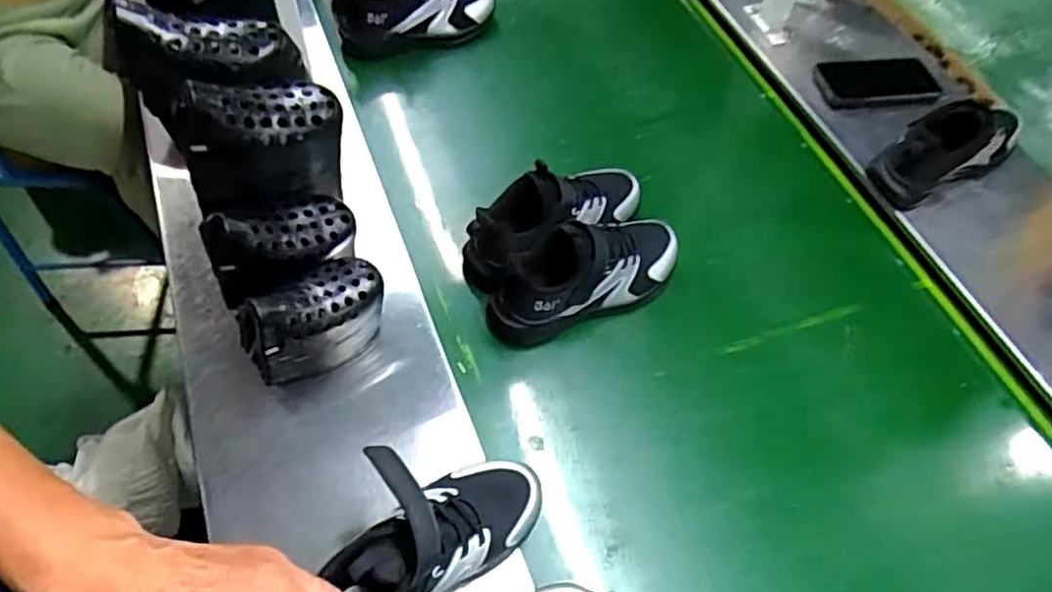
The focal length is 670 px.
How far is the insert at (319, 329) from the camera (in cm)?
60.5
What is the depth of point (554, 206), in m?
0.681
